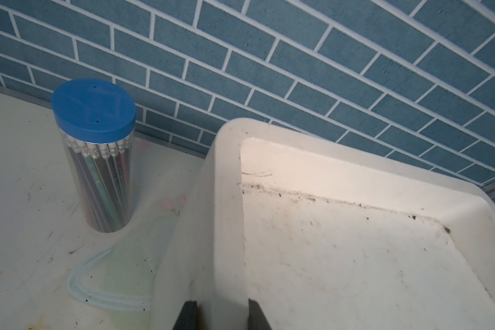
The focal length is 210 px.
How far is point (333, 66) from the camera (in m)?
0.34
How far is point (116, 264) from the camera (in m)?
0.31
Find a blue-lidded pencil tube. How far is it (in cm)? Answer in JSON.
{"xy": [95, 109], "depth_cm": 19.0}
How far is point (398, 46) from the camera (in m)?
0.31
